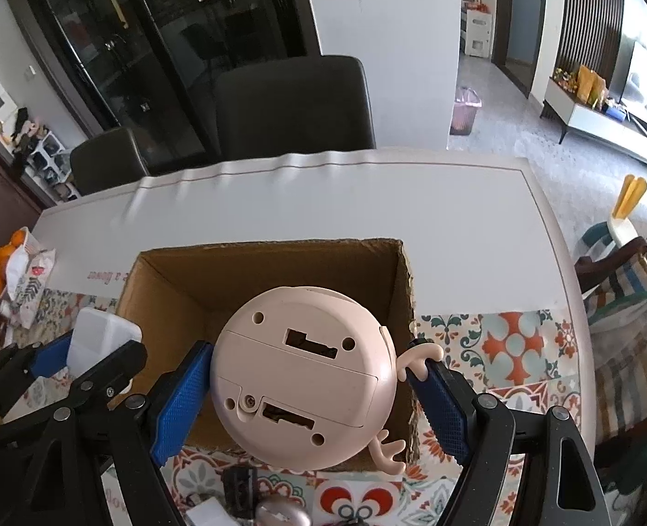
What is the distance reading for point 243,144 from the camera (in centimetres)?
63.6

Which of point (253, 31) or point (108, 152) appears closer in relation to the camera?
point (108, 152)

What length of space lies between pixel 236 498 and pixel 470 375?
0.287 m

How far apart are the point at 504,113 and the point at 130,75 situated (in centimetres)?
255.6

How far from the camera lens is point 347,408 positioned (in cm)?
8.0

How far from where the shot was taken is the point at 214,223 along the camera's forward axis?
43.4cm

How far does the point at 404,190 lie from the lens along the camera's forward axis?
16.09 inches

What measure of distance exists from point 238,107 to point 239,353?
0.652m

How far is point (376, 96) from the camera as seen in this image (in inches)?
44.37

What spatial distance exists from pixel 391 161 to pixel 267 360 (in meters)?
0.429

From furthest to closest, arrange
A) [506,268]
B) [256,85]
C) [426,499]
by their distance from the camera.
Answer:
[256,85], [506,268], [426,499]

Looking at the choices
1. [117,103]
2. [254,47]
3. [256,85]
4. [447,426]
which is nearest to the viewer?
[447,426]

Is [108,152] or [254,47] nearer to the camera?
[108,152]

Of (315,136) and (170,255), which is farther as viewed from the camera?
(315,136)

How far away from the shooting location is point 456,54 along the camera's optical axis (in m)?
0.872

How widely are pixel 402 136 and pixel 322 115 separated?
90.6 centimetres

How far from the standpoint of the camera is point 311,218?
1.339 ft

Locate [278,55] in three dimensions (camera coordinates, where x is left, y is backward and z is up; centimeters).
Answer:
(19.4, -105.1, 96.1)

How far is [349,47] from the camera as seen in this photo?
3.033 feet

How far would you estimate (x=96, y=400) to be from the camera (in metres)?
0.083

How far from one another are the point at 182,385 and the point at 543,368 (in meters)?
0.367

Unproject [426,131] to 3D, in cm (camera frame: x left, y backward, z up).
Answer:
(-52.8, -126.5, 66.1)

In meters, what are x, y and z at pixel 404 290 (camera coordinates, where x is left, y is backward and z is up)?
(-0.052, -0.179, -0.018)
